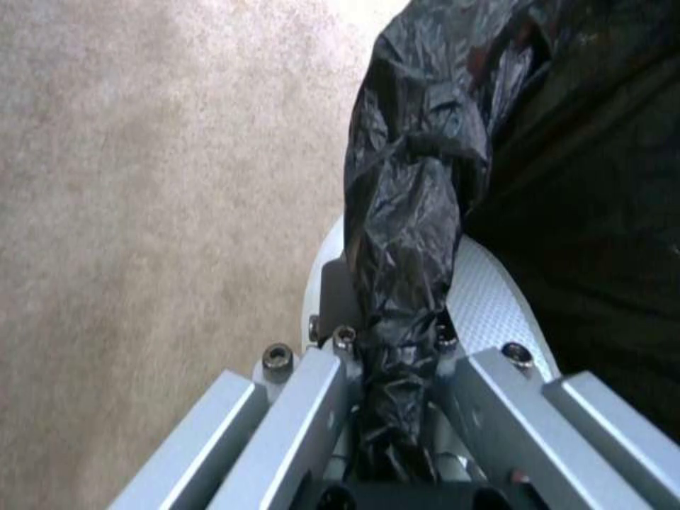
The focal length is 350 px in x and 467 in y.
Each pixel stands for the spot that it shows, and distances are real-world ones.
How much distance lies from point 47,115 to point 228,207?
0.256 metres

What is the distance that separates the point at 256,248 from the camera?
1.651ft

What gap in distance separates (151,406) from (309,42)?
1.816 ft

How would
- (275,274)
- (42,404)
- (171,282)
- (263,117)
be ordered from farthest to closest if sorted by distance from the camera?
(263,117) → (275,274) → (171,282) → (42,404)

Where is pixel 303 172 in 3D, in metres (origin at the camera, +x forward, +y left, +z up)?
(0.574, 0.059, 0.102)

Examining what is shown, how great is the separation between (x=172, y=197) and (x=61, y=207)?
12.9 centimetres

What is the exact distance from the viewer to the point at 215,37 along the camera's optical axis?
0.611 meters

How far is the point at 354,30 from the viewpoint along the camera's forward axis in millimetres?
739

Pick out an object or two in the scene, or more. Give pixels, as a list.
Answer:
- bin wall (595, 212)

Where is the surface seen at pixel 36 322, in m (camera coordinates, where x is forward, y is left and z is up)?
(0.388, 0.342, -0.057)

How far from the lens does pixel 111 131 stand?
1.615 feet

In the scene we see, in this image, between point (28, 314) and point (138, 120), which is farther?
point (138, 120)

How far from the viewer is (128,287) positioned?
0.430 metres

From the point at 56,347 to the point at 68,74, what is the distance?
1.009ft

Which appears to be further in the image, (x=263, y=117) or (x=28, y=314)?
(x=263, y=117)

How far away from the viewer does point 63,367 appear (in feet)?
1.253

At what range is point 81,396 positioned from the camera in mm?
378

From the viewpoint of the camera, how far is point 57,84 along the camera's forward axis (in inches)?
19.24
